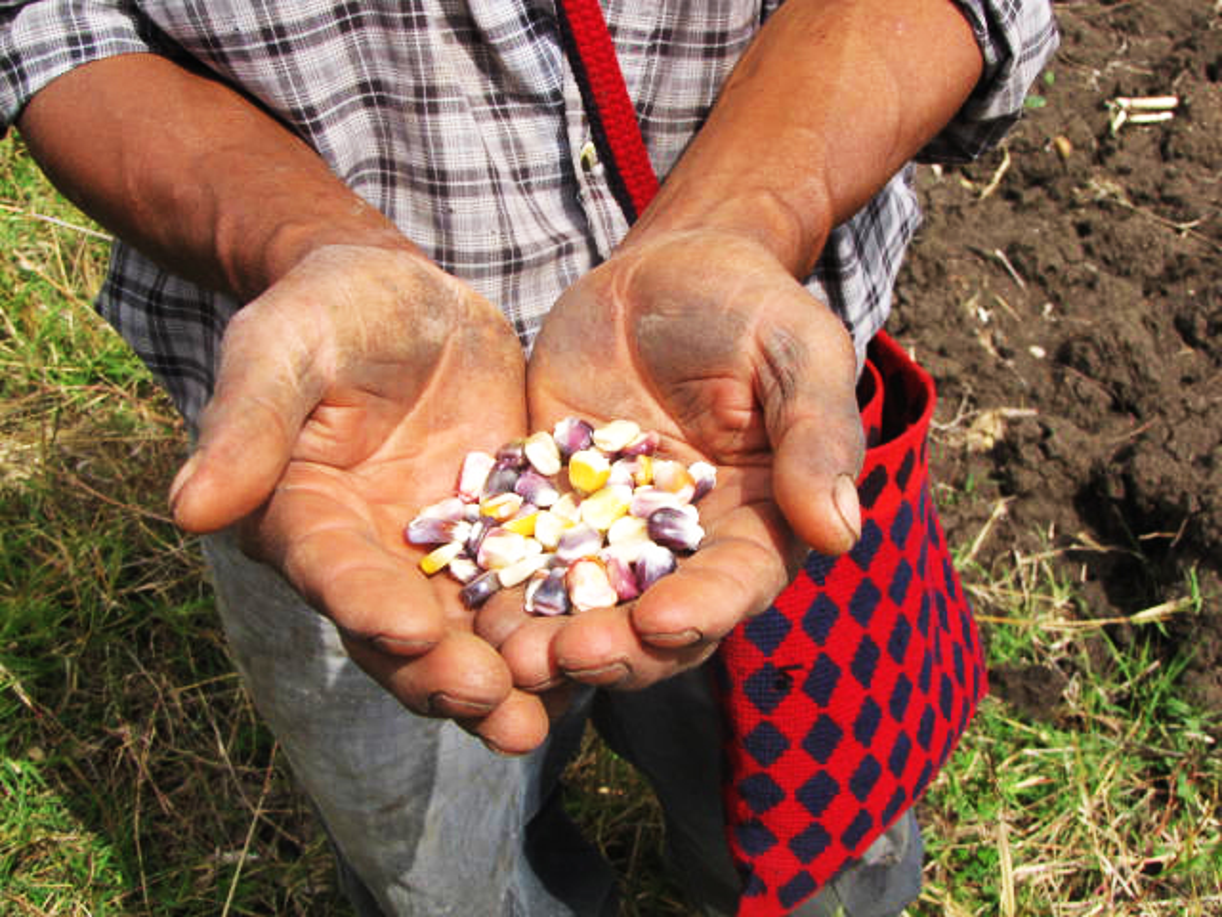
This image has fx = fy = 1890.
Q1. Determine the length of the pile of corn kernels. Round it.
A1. roughly 10 centimeters

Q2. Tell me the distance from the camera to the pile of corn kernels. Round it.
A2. roughly 63 centimeters

